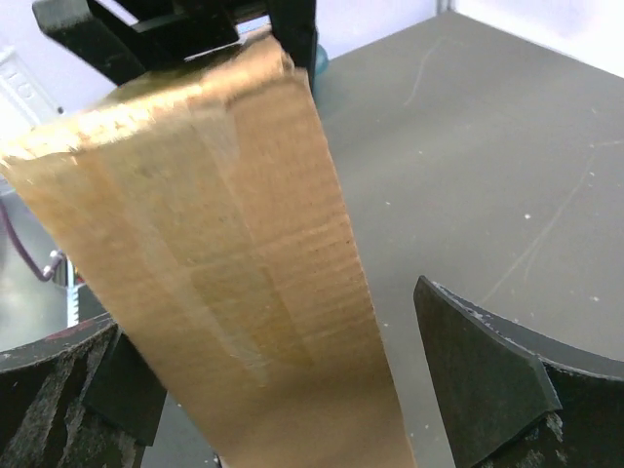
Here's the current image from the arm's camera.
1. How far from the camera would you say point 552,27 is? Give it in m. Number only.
0.657
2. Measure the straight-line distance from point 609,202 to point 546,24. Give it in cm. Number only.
41.7
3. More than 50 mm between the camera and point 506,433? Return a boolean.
true
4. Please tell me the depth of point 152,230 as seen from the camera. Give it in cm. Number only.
8.3
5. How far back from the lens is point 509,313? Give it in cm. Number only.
36.6
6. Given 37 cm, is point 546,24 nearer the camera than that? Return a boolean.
false
